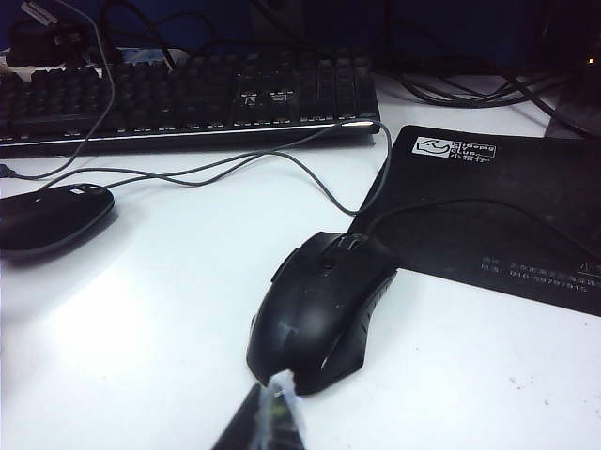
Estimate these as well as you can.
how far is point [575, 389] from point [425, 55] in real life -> ~45.0 centimetres
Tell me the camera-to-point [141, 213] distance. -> ~34.8 centimetres
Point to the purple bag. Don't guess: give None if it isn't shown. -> None
